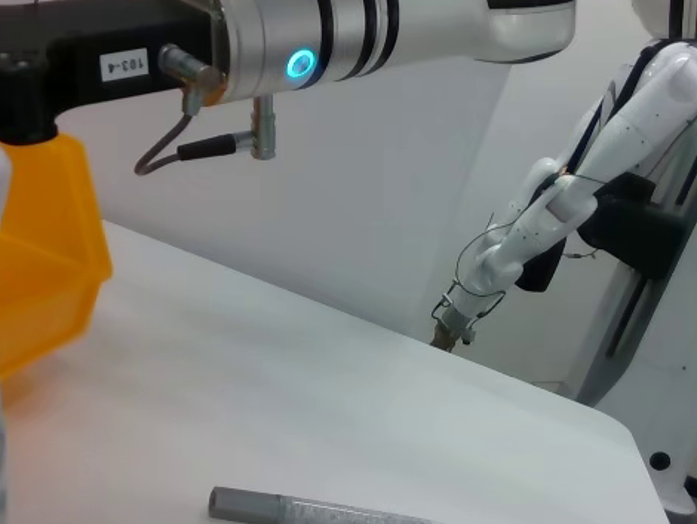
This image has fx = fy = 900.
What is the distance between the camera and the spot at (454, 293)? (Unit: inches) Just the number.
80.4
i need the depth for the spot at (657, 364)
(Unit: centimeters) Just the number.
198.6
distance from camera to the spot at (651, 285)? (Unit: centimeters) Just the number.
196.6
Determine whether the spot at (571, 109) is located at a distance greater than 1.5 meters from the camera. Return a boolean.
True
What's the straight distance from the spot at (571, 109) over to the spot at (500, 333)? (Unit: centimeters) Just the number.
70.5
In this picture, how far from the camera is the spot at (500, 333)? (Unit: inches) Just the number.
110.2
